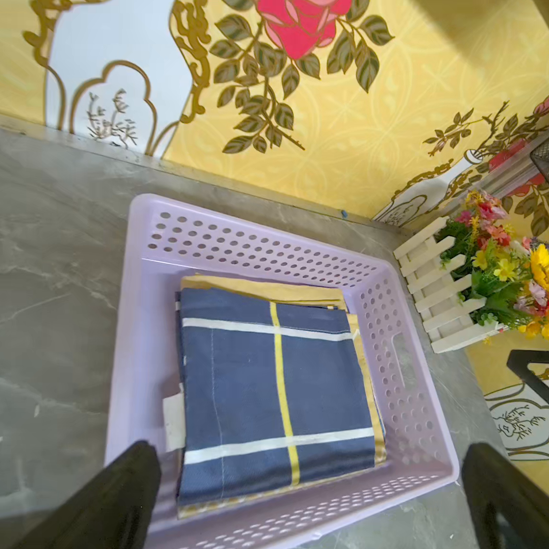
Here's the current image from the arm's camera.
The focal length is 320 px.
tcp to the lilac perforated basket near (183, 239) along the approach axis, how far
A rough figure will do.
Answer:
25 centimetres
Should the hand be moved left or right to match up with the lilac perforated basket near (183, 239)?
Answer:
Left
